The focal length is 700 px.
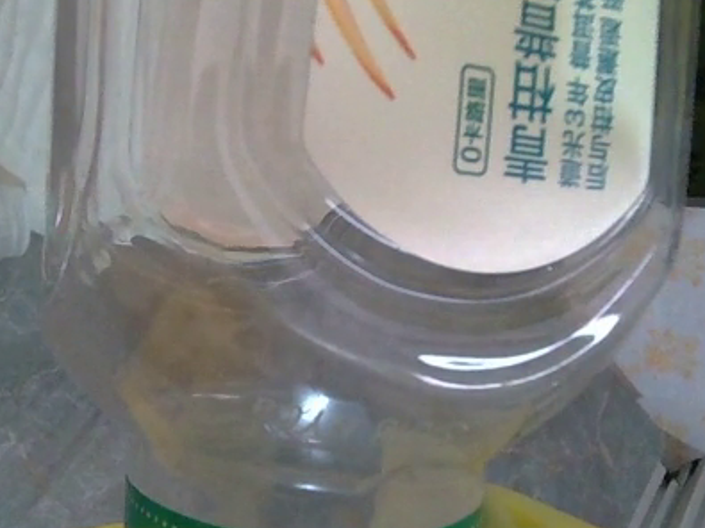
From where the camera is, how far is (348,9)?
0.209ft

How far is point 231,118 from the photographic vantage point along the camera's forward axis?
0.066m

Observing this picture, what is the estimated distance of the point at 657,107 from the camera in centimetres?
7.4

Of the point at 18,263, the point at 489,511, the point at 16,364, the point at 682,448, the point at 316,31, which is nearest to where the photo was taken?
the point at 316,31

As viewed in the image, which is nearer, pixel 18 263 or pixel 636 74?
pixel 636 74

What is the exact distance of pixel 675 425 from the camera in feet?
2.310

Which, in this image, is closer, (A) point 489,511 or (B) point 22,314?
(A) point 489,511

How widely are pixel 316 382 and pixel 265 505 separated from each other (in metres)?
0.012

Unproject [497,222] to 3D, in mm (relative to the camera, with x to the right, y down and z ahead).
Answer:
(13, -4, 68)

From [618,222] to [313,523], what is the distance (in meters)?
0.042

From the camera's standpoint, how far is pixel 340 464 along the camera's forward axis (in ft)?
0.217

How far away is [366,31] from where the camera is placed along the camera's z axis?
64 mm

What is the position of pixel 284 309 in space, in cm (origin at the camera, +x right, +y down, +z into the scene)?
(-0.7, 0.4, 6.7)

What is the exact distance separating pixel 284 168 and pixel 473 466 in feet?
0.120

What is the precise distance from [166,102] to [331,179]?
1.8 centimetres

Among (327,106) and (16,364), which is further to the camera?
(16,364)

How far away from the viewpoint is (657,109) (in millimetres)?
74

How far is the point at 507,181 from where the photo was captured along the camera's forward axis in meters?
0.068

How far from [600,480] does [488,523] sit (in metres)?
0.556

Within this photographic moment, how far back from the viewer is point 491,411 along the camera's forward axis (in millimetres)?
73

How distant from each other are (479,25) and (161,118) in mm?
31

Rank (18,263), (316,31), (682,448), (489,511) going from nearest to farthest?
1. (316,31)
2. (489,511)
3. (18,263)
4. (682,448)

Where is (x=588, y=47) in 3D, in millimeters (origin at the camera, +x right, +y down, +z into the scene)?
(22, -21, 70)
